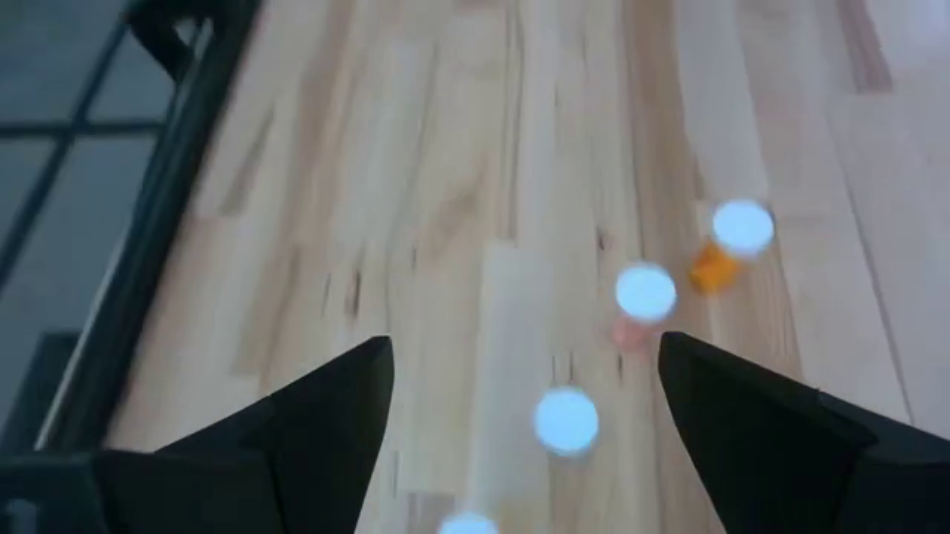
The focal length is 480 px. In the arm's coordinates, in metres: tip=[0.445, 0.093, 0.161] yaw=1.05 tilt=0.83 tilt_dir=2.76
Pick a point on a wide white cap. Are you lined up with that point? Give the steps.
Wide white cap: pixel (644, 282)
Spot straight below the gripper: (542, 429)
Offset right in the picture ≈ 0.050 m
Offset up in the picture ≈ 0.063 m
Picture right, in the arm's axes = (cos(yaw), sin(yaw)) = (cos(1.05), sin(1.05)) = (0.498, 0.867)
Picture up, in the arm's axes = (-sin(yaw), cos(yaw)) = (-0.867, 0.498)
Move = offset right * picture right + offset up * picture up = 0.050 * (0.498, 0.867) + 0.063 * (-0.867, 0.498) = (-0.030, 0.075) m
Goal = tip + move = (0.445, 0.093) + (-0.030, 0.075) = (0.415, 0.168) m
Length of the move = sqrt((-0.030)^2 + 0.075^2) = 0.081 m
Lined up (within 0.02 m)? 0.081 >= 0.02, so no
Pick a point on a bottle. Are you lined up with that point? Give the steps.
Bottle: pixel (744, 227)
Spot straight below the gripper: (542, 429)
Offset right in the picture ≈ 0.098 m
Offset up in the picture ≈ 0.086 m
Picture right, in the arm's axes = (cos(yaw), sin(yaw)) = (cos(1.05), sin(1.05)) = (0.498, 0.867)
Picture up, in the arm's axes = (-sin(yaw), cos(yaw)) = (-0.867, 0.498)
Move = offset right * picture right + offset up * picture up = 0.098 * (0.498, 0.867) + 0.086 * (-0.867, 0.498) = (-0.026, 0.128) m
Goal = tip + move = (0.445, 0.093) + (-0.026, 0.128) = (0.419, 0.221) m
Length of the move = sqrt((-0.026)^2 + 0.128^2) = 0.131 m
Lined up (within 0.02 m)? 0.131 >= 0.02, so no
